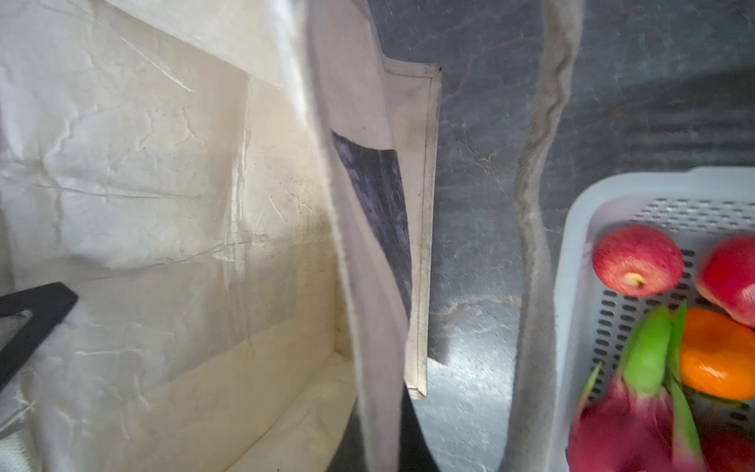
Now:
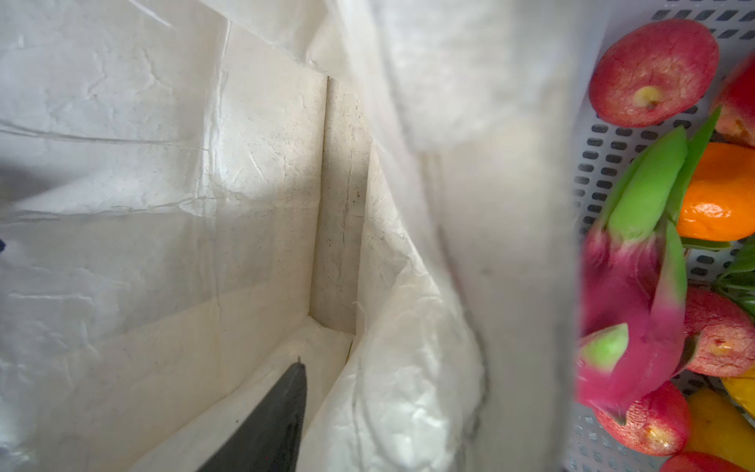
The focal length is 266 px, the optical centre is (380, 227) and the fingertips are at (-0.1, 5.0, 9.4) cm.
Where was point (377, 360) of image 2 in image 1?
out of view
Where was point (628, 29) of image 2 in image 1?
[609, 231]
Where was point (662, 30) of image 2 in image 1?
[631, 241]
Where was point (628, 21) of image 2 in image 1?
[608, 225]
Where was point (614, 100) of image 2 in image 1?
[610, 279]
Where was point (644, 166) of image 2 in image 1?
[642, 336]
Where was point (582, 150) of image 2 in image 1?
[599, 309]
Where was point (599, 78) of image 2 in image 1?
[596, 263]
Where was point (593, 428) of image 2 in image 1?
out of view
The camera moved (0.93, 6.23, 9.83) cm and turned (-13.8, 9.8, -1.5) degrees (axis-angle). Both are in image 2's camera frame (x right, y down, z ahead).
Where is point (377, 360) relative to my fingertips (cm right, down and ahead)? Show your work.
In image 1: out of view, so can't triangulate
Depth ≈ 11.3 cm
Right of the camera ≈ -0.1 cm
Down from the camera ≈ 5.3 cm
From the fingertips = (right, down, depth) − fingertips = (-0.1, 5.3, 11.3) − (-0.1, 5.0, 9.4) = (0.0, 0.3, 1.9) cm
Is that point where the fingertips would close? no
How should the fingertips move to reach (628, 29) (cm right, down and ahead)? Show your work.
In image 1: (609, 231)
Lens distortion: small, but non-square pixels can throw off triangulation
Depth ≈ 16.4 cm
Right of the camera ≈ 15.4 cm
Down from the camera ≈ -11.5 cm
From the fingertips = (right, down, depth) − fingertips = (15.4, -11.5, 16.4) − (-0.1, 5.0, 9.4) = (15.5, -16.5, 7.0) cm
Is that point where the fingertips would close? no
